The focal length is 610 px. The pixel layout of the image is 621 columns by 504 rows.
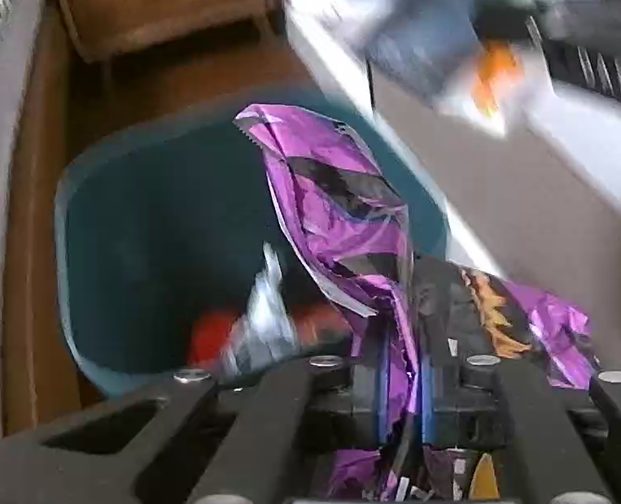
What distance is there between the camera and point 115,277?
398 millimetres

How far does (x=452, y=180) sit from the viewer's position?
2.564 feet

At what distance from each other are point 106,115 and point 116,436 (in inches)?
50.48

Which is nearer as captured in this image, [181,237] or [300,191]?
[300,191]

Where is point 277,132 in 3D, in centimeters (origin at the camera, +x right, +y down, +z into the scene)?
(-0.8, -2.7, 13.7)

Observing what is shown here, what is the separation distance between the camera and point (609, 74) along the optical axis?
0.476 ft

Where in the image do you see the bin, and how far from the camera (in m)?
[141, 229], 0.440 m

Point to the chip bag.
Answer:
[377,229]

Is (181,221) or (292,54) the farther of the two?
(292,54)

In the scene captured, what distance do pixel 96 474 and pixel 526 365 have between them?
6.9 centimetres

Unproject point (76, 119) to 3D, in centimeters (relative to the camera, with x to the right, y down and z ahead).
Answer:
(-52.2, -27.6, 125.2)

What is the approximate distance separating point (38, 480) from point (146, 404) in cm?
2.4

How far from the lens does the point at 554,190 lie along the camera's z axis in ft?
1.77

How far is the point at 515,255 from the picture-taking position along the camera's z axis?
2.187ft

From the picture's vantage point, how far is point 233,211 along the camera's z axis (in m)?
0.48

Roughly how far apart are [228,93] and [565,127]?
91.8cm

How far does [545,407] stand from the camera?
0.266ft

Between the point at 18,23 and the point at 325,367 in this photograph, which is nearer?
the point at 325,367

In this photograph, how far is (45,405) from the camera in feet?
1.63
